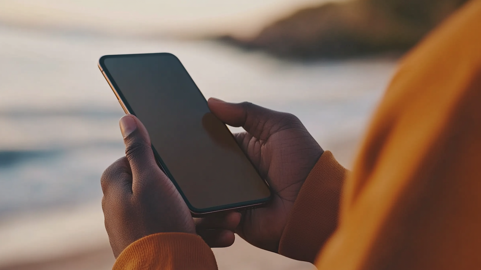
Q: Which of these two is further from the camera: the smartphone at x=185, y=134, the spot at x=170, y=214?
A: the smartphone at x=185, y=134
Q: Need the farther of the spot at x=477, y=61 and the spot at x=329, y=171 from the camera.
A: the spot at x=329, y=171
Q: Can you estimate how far the spot at x=170, y=214 is from the smartphone at x=185, y=134?
A: 8.3 cm
Q: How much distance separates the camera from the spot at x=139, y=212?
A: 35.7 cm
Q: Can you measure the spot at x=139, y=212 to the spot at x=329, y=171?
A: 14.2 cm
